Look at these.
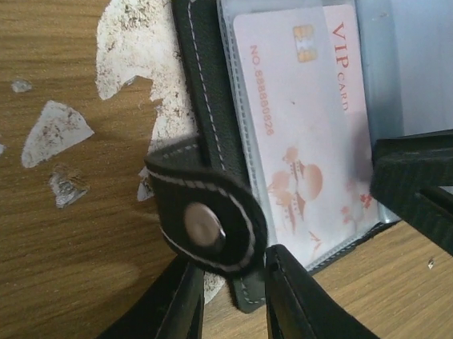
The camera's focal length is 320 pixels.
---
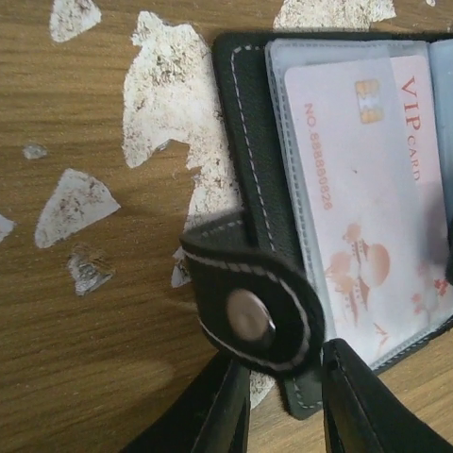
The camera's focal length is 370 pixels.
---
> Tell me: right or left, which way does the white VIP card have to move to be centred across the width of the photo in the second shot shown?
left
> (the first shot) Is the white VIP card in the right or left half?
right
